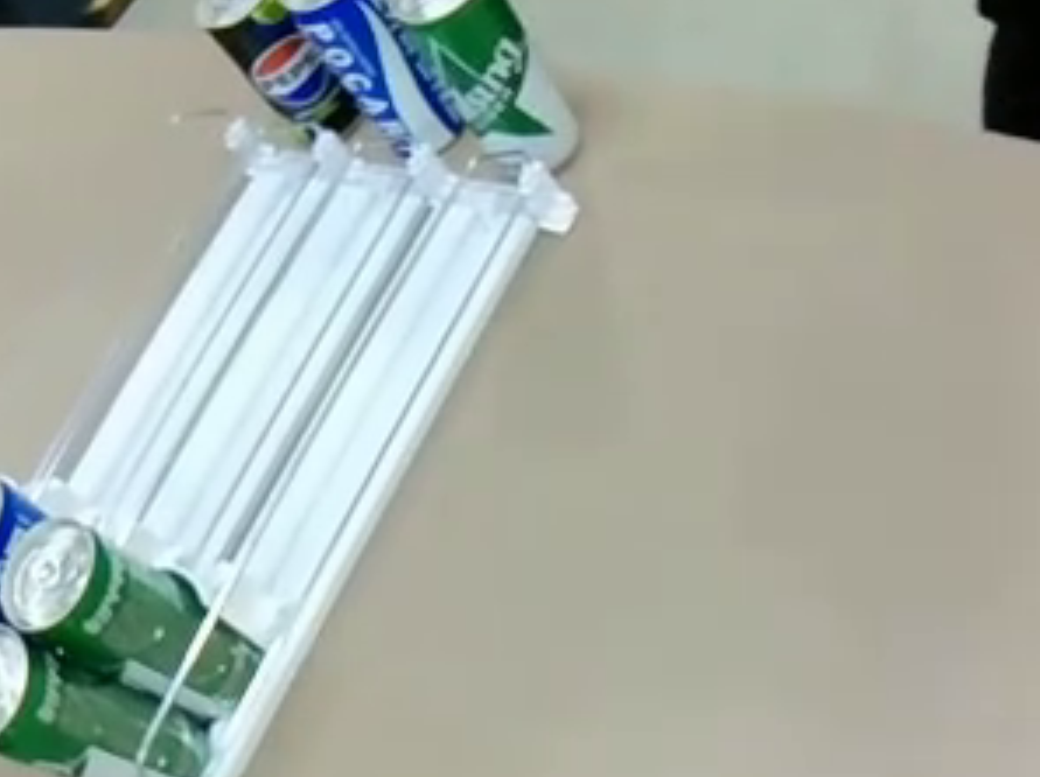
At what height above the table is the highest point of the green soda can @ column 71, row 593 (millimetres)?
Measured up from the table, the highest point of the green soda can @ column 71, row 593 is at 144mm.
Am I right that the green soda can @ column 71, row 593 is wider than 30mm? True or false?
True.
